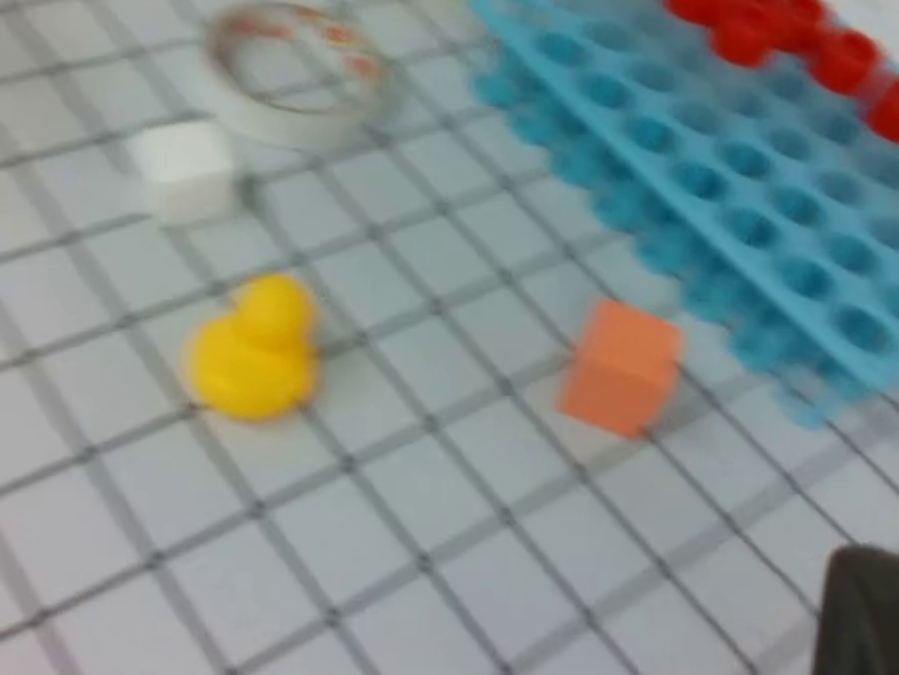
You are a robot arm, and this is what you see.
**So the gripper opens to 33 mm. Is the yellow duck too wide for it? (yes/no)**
yes

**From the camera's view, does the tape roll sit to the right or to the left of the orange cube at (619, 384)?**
left

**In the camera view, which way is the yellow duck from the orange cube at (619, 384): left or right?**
left

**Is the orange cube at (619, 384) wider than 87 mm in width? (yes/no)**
no

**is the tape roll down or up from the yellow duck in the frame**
up

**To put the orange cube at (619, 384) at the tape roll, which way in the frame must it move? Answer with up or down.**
up

